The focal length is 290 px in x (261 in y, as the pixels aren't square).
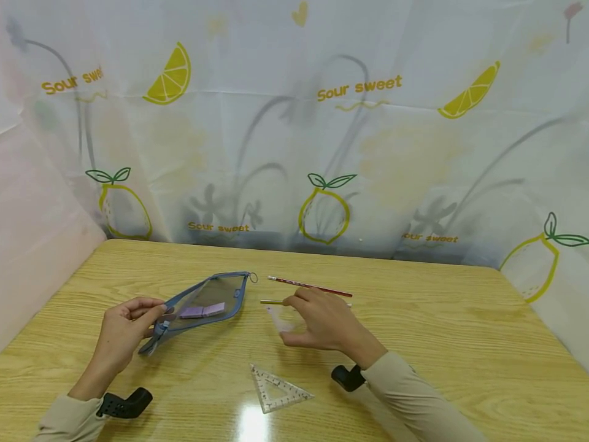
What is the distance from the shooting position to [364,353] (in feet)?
1.286

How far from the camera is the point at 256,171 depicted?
26.96 inches

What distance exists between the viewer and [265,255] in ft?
2.305

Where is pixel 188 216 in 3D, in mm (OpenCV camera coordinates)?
(-281, -13, 749)

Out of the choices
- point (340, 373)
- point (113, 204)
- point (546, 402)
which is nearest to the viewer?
point (340, 373)

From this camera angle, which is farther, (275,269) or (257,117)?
(275,269)

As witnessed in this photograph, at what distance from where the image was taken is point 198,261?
2.169 feet

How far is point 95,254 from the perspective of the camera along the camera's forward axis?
2.161 feet

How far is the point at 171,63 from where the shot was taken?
0.504m

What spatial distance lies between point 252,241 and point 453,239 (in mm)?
548

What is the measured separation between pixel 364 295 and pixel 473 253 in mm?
400

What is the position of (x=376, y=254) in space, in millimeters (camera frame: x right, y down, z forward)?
(233, 109, 850)

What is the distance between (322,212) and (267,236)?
0.560 ft

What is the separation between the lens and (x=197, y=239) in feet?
2.642

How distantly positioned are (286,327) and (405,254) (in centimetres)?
52.5

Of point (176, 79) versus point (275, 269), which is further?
point (275, 269)

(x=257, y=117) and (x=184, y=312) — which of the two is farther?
(x=257, y=117)

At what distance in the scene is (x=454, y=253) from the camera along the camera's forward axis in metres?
0.846

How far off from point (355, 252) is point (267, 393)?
503 millimetres

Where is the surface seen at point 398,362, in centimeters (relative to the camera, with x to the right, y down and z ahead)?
(13.3, 20.2, 38.1)

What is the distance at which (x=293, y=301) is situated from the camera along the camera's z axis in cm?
46.0

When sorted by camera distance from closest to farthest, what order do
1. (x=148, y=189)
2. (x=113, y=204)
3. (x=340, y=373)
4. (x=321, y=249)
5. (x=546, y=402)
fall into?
(x=340, y=373), (x=546, y=402), (x=148, y=189), (x=113, y=204), (x=321, y=249)

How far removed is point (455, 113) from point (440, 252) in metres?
0.432
